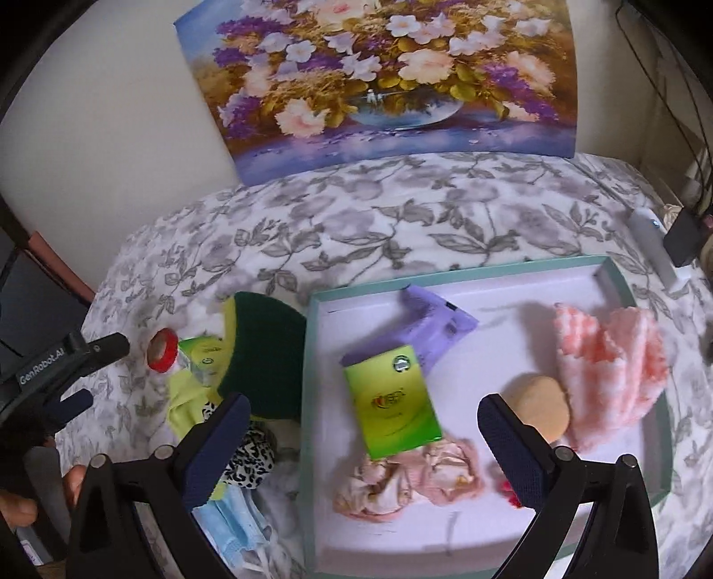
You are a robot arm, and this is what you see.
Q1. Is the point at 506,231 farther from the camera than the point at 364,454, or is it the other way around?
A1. The point at 506,231.

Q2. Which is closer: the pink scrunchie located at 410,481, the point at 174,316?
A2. The pink scrunchie located at 410,481.

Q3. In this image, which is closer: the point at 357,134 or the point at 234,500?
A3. The point at 234,500.

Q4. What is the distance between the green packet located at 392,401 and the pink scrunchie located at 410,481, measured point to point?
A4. Roughly 53 mm.

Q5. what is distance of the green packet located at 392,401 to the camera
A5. Roughly 161 mm.

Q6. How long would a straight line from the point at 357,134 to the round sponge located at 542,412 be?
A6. Roughly 426 mm.

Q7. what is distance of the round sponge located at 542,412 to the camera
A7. Roughly 154 mm.

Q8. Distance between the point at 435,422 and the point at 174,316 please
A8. Roughly 339 mm.

